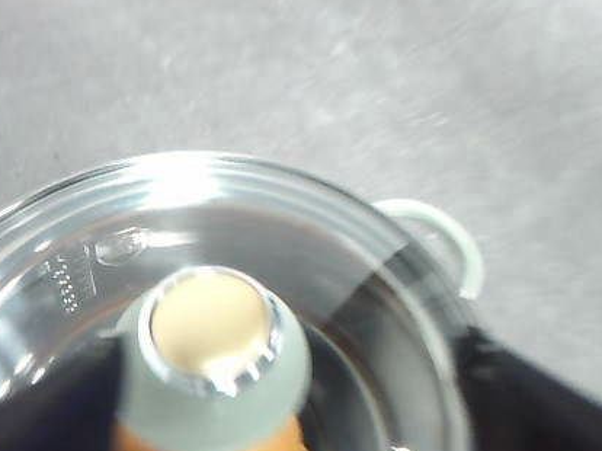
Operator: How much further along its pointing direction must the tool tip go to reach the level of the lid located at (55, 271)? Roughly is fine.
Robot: About 6 inches.
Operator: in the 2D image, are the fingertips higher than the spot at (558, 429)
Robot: Yes.
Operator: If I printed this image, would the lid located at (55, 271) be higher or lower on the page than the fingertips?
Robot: The lid located at (55, 271) is higher in the image.
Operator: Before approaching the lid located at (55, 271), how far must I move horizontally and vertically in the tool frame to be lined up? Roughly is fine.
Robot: Go 4 inches to the left and 2 inches down.
